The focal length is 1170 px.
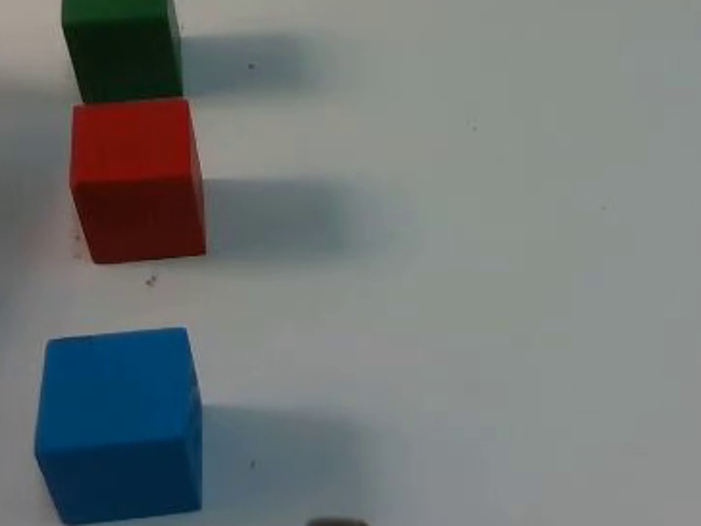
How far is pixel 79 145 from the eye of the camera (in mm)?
502

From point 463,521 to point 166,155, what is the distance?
0.642 feet

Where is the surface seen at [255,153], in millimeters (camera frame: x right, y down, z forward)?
(-46, -53, 572)

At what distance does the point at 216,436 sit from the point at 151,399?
2.19 inches

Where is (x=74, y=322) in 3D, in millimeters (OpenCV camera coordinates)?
(-116, 25, 502)

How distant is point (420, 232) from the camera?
53.3 cm

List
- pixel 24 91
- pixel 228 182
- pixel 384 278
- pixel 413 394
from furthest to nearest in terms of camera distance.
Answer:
1. pixel 24 91
2. pixel 228 182
3. pixel 384 278
4. pixel 413 394

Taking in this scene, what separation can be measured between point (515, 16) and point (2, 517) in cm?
37.5

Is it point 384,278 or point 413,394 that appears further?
point 384,278

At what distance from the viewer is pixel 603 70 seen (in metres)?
0.609

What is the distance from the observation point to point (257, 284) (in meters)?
0.514

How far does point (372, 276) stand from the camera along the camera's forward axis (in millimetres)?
516

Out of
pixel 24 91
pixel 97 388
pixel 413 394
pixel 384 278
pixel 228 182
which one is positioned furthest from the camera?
pixel 24 91

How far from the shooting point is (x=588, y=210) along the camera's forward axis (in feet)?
1.769

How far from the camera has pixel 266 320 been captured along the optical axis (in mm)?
500

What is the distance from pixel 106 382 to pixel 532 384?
0.552 feet

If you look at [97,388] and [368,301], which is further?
[368,301]

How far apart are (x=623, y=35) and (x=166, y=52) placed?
0.793 feet

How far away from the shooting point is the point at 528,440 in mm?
453

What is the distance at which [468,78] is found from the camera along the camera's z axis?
0.608 meters

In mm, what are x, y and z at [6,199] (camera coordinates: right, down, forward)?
(-158, -29, 554)

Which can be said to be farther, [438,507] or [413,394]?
[413,394]

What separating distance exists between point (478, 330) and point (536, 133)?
0.130 meters
